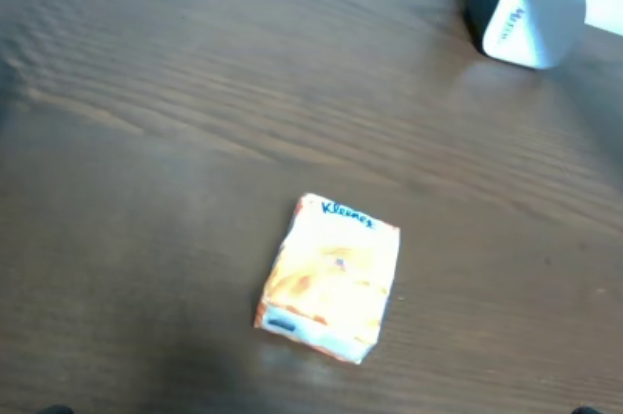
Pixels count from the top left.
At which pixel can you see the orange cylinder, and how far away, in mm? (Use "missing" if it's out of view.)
missing

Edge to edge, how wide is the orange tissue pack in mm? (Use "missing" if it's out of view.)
52

